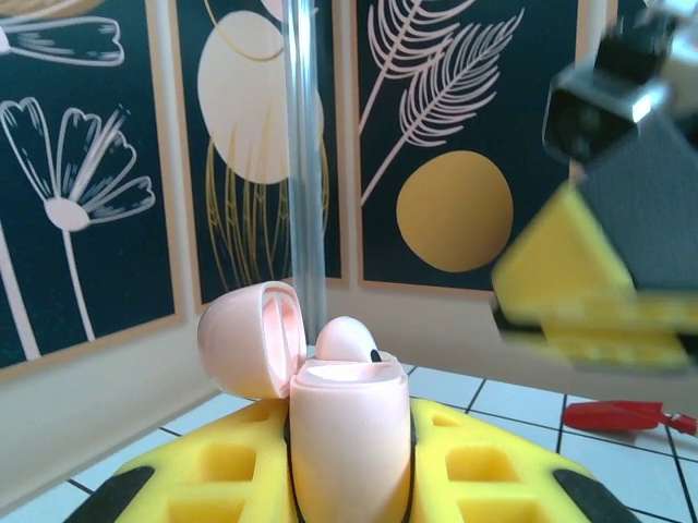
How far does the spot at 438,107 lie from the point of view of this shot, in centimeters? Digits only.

62.8

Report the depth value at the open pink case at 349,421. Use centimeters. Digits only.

6.3

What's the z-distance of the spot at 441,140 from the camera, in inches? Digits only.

25.0

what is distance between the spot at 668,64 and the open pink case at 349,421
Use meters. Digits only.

0.177

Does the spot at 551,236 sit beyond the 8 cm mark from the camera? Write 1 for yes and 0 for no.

1

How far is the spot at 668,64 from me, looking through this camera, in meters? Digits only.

0.156

